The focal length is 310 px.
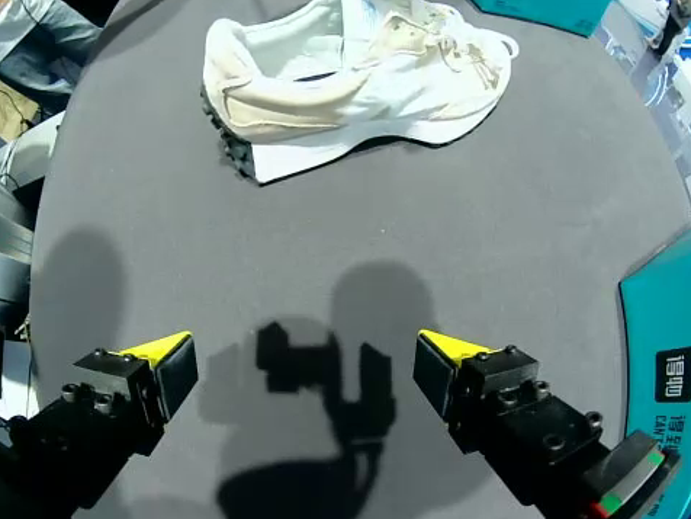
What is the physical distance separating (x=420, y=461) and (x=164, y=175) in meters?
0.318

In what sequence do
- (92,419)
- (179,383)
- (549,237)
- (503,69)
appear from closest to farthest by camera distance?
(92,419) < (179,383) < (503,69) < (549,237)

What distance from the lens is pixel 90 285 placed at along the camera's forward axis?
20.4 cm

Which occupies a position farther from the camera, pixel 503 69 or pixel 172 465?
pixel 503 69

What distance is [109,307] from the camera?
202 millimetres

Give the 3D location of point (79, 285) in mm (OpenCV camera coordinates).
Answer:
(-239, 32, 203)

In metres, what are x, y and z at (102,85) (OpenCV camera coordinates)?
(-0.312, -0.222, 0.257)

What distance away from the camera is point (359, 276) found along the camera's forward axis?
0.222 metres

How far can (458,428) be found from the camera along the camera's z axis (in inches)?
3.09

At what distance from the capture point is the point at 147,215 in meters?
0.223

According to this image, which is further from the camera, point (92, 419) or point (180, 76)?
point (180, 76)

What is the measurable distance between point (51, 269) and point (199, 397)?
205mm

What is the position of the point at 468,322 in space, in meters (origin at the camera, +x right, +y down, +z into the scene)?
(0.094, 0.048, 0.218)

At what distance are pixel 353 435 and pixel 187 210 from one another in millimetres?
217

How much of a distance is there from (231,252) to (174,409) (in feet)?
0.497

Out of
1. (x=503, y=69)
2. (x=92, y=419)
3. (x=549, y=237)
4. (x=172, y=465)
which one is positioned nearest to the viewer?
(x=92, y=419)

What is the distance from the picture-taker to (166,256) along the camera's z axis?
0.709 feet

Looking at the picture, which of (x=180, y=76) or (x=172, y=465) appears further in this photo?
(x=180, y=76)

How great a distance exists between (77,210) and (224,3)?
34.5 centimetres

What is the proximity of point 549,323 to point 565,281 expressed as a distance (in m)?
0.043

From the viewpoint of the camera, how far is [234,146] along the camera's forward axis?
0.726 ft

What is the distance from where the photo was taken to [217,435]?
0.615 ft

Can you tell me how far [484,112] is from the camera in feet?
0.777
